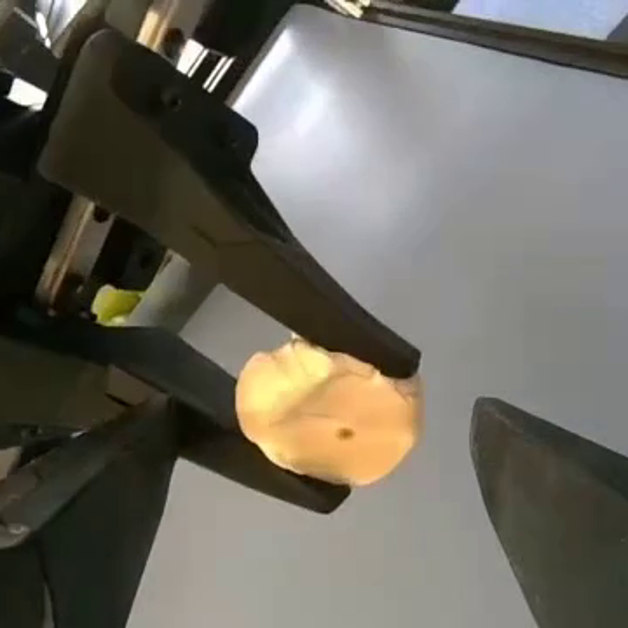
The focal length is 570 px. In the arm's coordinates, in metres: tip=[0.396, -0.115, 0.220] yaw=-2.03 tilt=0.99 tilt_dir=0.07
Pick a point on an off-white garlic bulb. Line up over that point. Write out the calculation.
Off-white garlic bulb: at (328, 410)
Spot straight below the gripper: (329, 417)
Gap right in the picture ≈ 0.009 m
Gap up in the picture ≈ -0.005 m
Picture right, in the arm's axes = (cos(yaw), sin(yaw)) = (cos(-2.03), sin(-2.03)) = (-0.443, -0.896)
Picture up, in the arm's axes = (-sin(yaw), cos(yaw)) = (0.896, -0.443)
Move = gap right × picture right + gap up × picture up = 0.009 × (-0.443, -0.896) + (-0.005) × (0.896, -0.443) = (-0.008, -0.006) m
Target = tip + move = (0.396, -0.115) + (-0.008, -0.006) = (0.388, -0.121) m
Length of the move = √((-0.008)² + (-0.006)²) = 0.010 m
Already lined up (within 0.02 m)? 0.010 < 0.02, so yes
